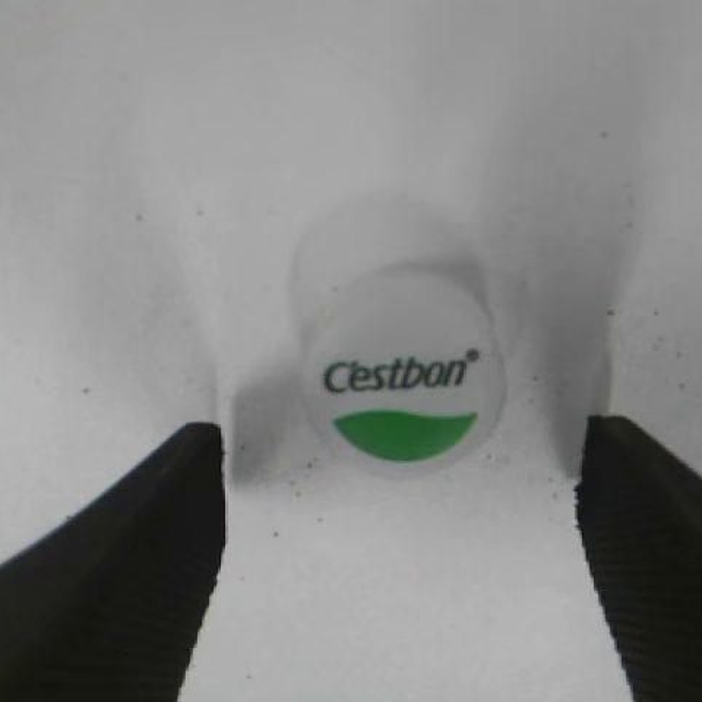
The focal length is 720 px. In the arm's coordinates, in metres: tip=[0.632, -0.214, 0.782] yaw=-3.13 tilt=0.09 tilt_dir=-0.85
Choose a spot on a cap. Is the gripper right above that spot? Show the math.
Cap: at (397, 379)
Going straight down, the gripper lands at: (404, 474)
Gap right in the image ≈ -0.001 m
Gap up in the image ≈ 0.025 m
Image right, in the arm's axes = (cos(yaw), sin(yaw)) = (cos(-3.13), sin(-3.13)) = (-1.000, -0.012)
Image up, in the arm's axes = (-sin(yaw), cos(yaw)) = (0.012, -1.000)
Move = gap right * image right + gap up * image up = -0.001 * (-1.000, -0.012) + 0.025 * (0.012, -1.000) = (0.001, -0.025) m
Goal = tip + move = (0.632, -0.214) + (0.001, -0.025) = (0.633, -0.239) m
Distance to move = sqrt(0.001^2 + (-0.025)^2) = 0.025 m
Lined up (within 0.02 m)? 0.025 >= 0.02, so no
